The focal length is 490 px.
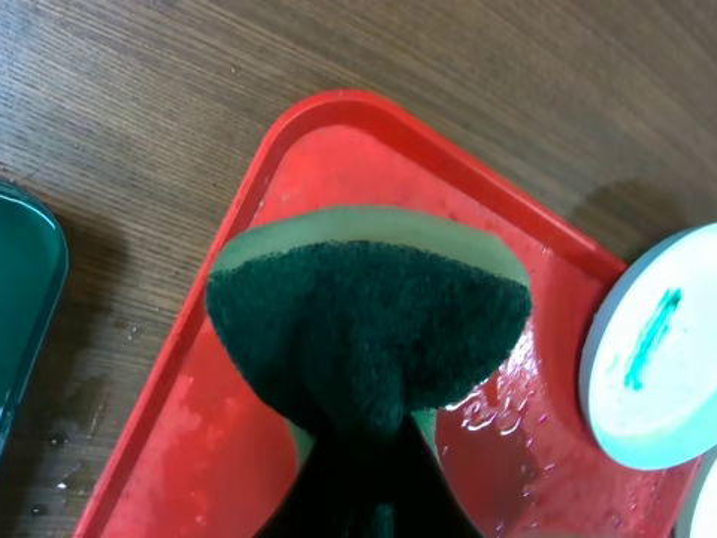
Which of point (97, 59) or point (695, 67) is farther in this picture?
point (695, 67)

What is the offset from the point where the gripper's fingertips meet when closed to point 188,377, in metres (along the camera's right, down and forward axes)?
(-0.083, 0.018, 0.138)

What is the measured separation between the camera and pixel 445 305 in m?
0.085

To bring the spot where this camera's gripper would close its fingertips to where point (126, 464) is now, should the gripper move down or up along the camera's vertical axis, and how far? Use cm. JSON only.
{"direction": "down", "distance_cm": 5.7}

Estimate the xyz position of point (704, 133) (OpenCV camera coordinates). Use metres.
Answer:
(0.252, -0.099, 0.342)

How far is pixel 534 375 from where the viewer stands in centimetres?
31.3

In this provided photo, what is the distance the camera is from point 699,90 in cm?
33.4

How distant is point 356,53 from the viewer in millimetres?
241

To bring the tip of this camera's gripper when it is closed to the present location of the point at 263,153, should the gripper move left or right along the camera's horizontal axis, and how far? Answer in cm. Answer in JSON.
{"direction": "left", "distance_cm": 4.4}

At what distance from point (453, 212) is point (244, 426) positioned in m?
0.160

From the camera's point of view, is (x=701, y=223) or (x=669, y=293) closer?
(x=669, y=293)

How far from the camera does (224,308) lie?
87 mm

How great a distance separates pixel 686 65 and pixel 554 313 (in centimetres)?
19.7

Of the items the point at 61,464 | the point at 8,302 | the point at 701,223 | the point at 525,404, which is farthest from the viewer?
the point at 701,223

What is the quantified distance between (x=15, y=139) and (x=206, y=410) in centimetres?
14.2

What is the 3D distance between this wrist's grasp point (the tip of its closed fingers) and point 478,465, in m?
0.244

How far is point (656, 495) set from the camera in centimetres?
38.1

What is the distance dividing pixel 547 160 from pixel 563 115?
2.9 centimetres

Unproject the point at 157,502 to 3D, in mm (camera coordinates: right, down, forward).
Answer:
(-98, 114, 238)

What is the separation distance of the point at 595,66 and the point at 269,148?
0.216m

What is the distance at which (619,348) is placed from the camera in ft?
1.057

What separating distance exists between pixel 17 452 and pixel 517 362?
26.7 centimetres

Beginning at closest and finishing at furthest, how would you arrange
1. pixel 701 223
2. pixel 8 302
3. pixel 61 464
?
1. pixel 8 302
2. pixel 61 464
3. pixel 701 223

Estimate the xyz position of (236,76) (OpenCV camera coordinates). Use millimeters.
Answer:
(-55, -88, 223)

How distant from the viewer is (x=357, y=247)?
0.081 metres

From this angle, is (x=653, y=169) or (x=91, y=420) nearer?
(x=91, y=420)

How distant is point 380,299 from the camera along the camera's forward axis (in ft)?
0.269
